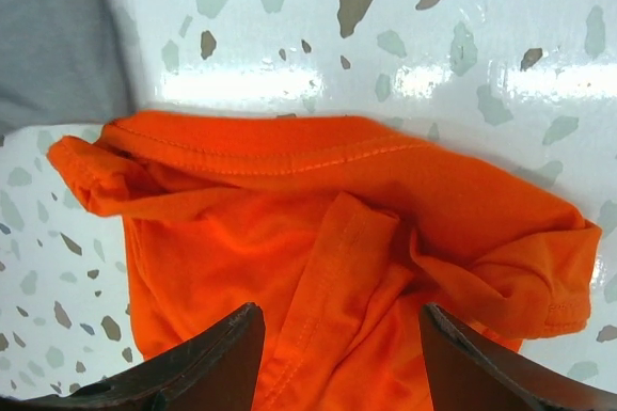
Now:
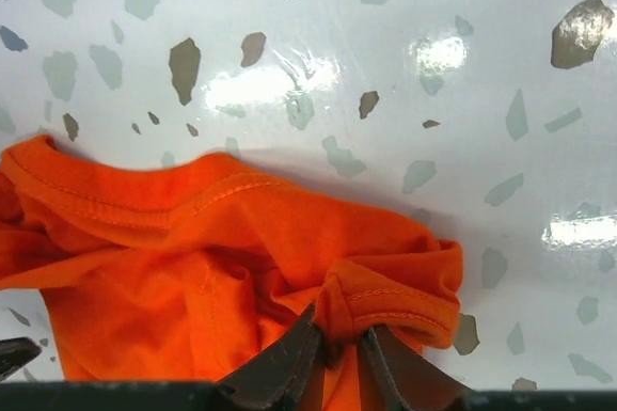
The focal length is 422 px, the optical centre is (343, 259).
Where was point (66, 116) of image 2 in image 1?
[205, 34]
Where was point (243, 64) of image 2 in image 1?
[418, 7]
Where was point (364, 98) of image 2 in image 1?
[528, 53]
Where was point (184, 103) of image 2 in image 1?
[344, 35]
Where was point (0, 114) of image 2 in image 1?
[126, 24]
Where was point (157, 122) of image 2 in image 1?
[308, 50]
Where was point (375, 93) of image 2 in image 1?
[540, 50]
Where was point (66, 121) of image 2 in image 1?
[204, 38]
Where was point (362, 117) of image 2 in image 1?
[521, 71]
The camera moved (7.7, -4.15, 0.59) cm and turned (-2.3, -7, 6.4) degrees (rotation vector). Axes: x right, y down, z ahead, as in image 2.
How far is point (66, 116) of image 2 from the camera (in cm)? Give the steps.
In image 1: (205, 34)
Lens distortion: small
Corrected for the turn = (205, 34) rotated by (2.3, 7, -6.4) degrees = (233, 34)
Shift in x = 233 − 66 = 167 px
Pixels from centre = 233 − 343 = -110 px
Depth = (focal length × move right − pixels from centre × move ahead) ÷ shift = (422 × 7.7 − (-110) × 0.59) ÷ 167 = (3249.4 − (-64.9)) ÷ 167 = 3314.3 ÷ 167 = 19.8 cm
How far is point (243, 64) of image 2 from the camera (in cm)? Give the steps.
In image 1: (418, 7)
Lens distortion: small
Corrected for the turn = (418, 7) rotated by (2.3, 7, -6.4) degrees = (444, -34)
Shift in x = 444 − 243 = 201 px
Pixels from centre = 444 − 343 = 101 px
Depth = (focal length × move right − pixels from centre × move ahead) ÷ shift = (422 × 7.7 − 101 × 0.59) ÷ 201 = (3249.4 − 59.59) ÷ 201 = 3189.81 ÷ 201 = 15.9 cm
